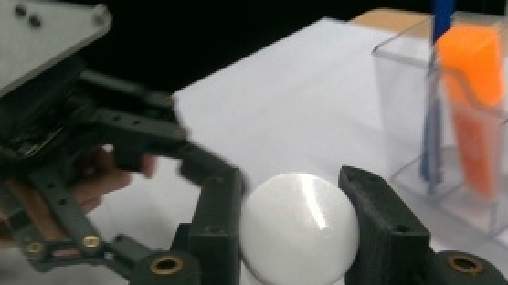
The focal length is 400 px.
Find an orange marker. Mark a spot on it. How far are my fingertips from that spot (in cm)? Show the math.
Where the fingertips would meet: at (286, 201), depth ≈ 11.2 cm
Orange marker: at (470, 42), depth ≈ 19.0 cm
Forward = object depth - fingertip depth = 19.0 - 11.2 = 7.8 cm
Right of the fingertips ≈ 9.5 cm
Down from the fingertips ≈ -7.2 cm
Total distance = sqrt(forward^2 + right^2 + down^2) = sqrt(7.8^2 + 9.5^2 + (-7.2)^2) = 14.2 cm
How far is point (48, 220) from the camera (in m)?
0.19
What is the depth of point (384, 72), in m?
0.23
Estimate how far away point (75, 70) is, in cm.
19.6
